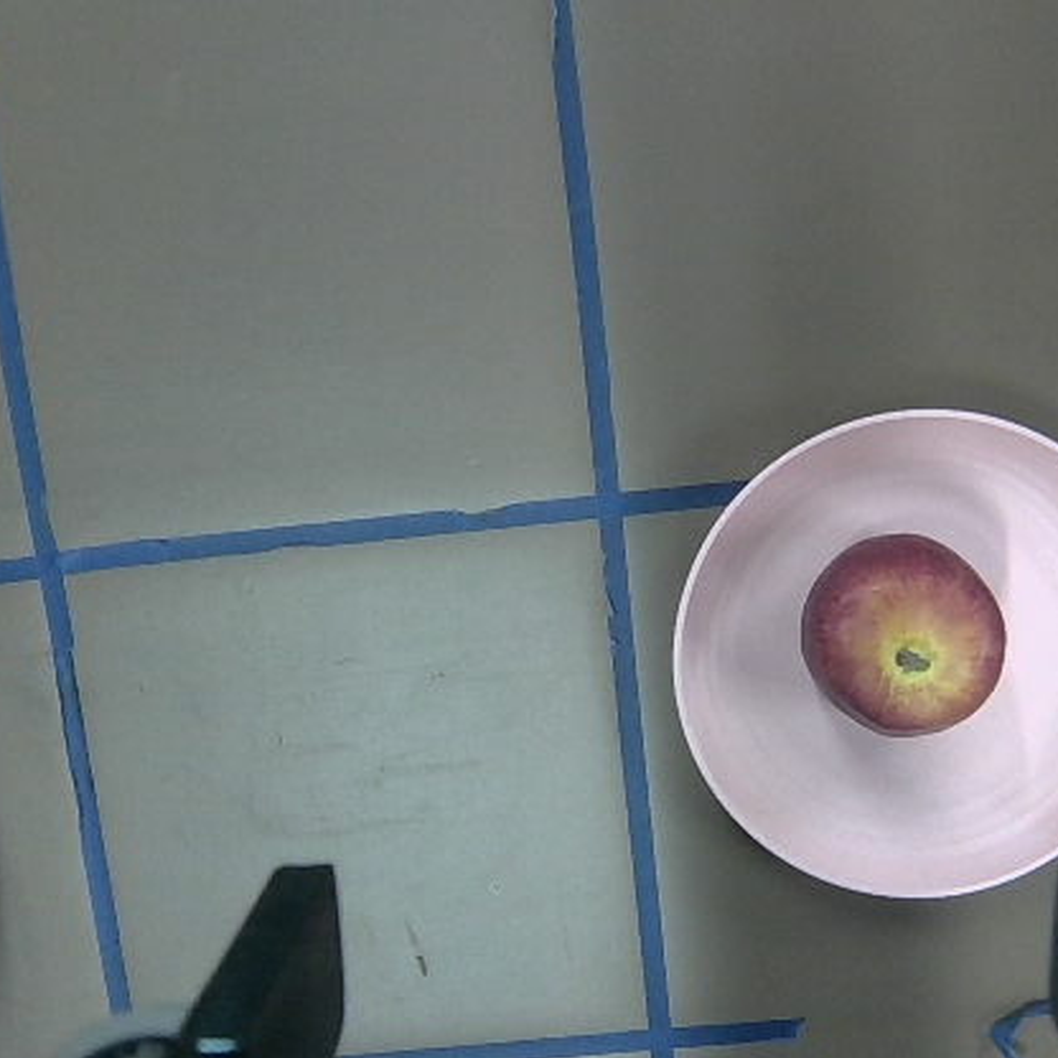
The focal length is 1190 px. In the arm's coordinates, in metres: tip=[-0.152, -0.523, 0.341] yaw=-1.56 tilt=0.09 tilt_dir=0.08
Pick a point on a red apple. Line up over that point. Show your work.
Red apple: at (901, 616)
Where the gripper would land: (661, 603)
Error right in the image: about 0.086 m
Error up in the image: about 0.003 m
Image right, in the arm's axes = (cos(yaw), sin(yaw)) = (cos(-1.56), sin(-1.56)) = (0.011, -1.000)
Image up, in the arm's axes = (-sin(yaw), cos(yaw)) = (1.000, 0.011)
Move = error right * image right + error up * image up = 0.086 * (0.011, -1.000) + 0.003 * (1.000, 0.011) = (0.004, -0.086) m
Goal = tip + move = (-0.152, -0.523) + (0.004, -0.086) = (-0.148, -0.609) m
Length of the move = sqrt(0.004^2 + (-0.086)^2) = 0.086 m
Lined up to begin with (within 0.02 m)? 0.086 >= 0.02, so no
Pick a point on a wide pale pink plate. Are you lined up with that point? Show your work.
Wide pale pink plate: at (952, 812)
Where the gripper would land: (661, 603)
Error right in the image: about 0.123 m
Error up in the image: about -0.089 m
Image right, in the arm's axes = (cos(yaw), sin(yaw)) = (cos(-1.56), sin(-1.56)) = (0.011, -1.000)
Image up, in the arm's axes = (-sin(yaw), cos(yaw)) = (1.000, 0.011)
Move = error right * image right + error up * image up = 0.123 * (0.011, -1.000) + (-0.089) * (1.000, 0.011) = (-0.088, -0.124) m
Goal = tip + move = (-0.152, -0.523) + (-0.088, -0.124) = (-0.240, -0.647) m
Length of the move = sqrt((-0.088)^2 + (-0.124)^2) = 0.152 m
Lined up (within 0.02 m)? 0.152 >= 0.02, so no
